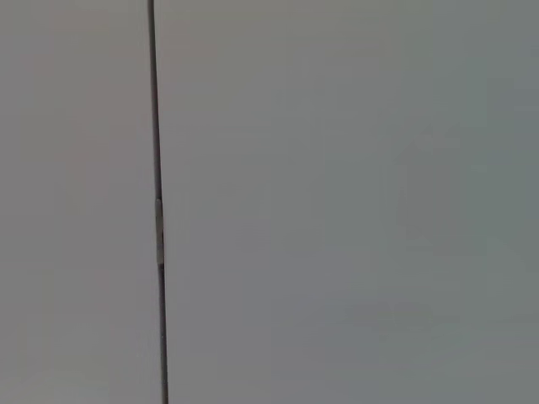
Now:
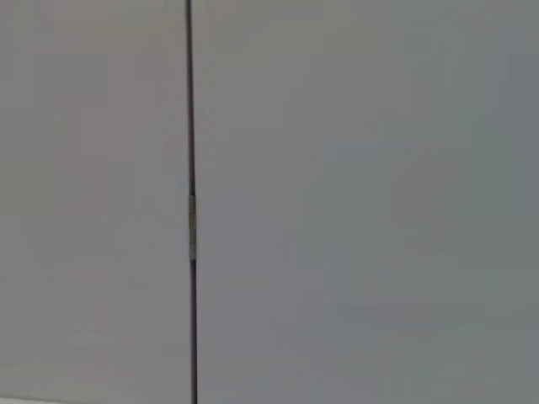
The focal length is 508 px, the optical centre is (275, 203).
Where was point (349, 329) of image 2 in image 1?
[320, 330]
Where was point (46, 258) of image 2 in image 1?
[10, 266]
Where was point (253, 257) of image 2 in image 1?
[222, 260]
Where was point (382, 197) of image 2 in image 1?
[350, 197]
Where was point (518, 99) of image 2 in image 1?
[481, 97]
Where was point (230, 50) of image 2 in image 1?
[193, 51]
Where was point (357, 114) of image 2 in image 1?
[323, 113]
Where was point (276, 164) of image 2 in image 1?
[243, 165]
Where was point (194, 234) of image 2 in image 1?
[162, 238]
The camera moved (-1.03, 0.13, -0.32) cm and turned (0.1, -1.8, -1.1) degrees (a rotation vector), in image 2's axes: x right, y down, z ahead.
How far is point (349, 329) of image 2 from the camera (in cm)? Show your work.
In image 1: (320, 330)
Lens distortion: small
Corrected for the turn = (320, 330) rotated by (-0.1, 1.8, 1.1) degrees = (334, 332)
Shift in x = 334 − 349 = -15 px
Pixels from centre = 334 − 275 = 59 px
Depth = (focal length × move right − pixels from centre × move ahead) / shift = (508 × (-1.03) − 59 × (-0.32)) / (-15) = (-523.24 − (-18.88)) / (-15) = -504.36 / (-15) = 33.6 cm
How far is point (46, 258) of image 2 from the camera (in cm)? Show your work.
In image 1: (10, 266)
Lens distortion: small
Corrected for the turn = (10, 266) rotated by (-0.1, 1.8, 1.1) degrees = (29, 261)
Shift in x = 29 − 46 = -17 px
Pixels from centre = 29 − 275 = -246 px
Depth = (focal length × move right − pixels from centre × move ahead) / shift = (508 × (-1.03) − (-246) × (-0.32)) / (-17) = (-523.24 − 78.72) / (-17) = -601.96 / (-17) = 35.4 cm
